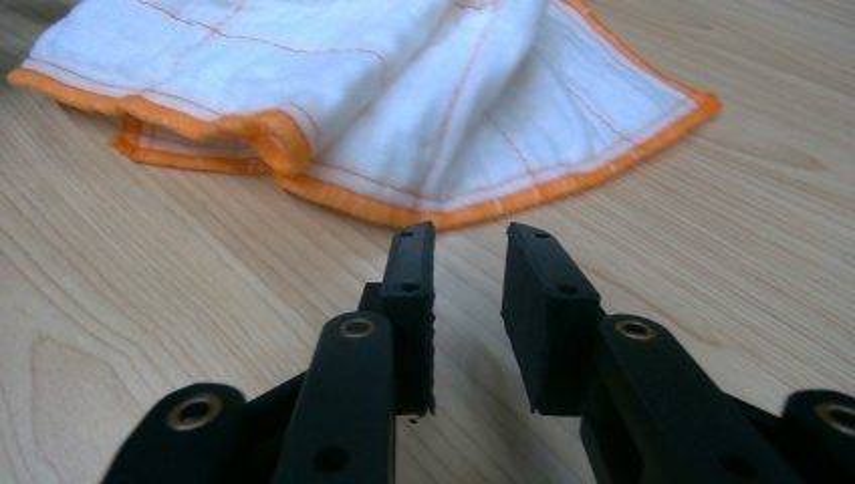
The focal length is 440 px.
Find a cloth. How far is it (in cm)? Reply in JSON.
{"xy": [444, 111], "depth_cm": 14.7}
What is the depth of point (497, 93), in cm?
16.0
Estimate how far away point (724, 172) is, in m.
0.16
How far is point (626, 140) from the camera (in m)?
0.17
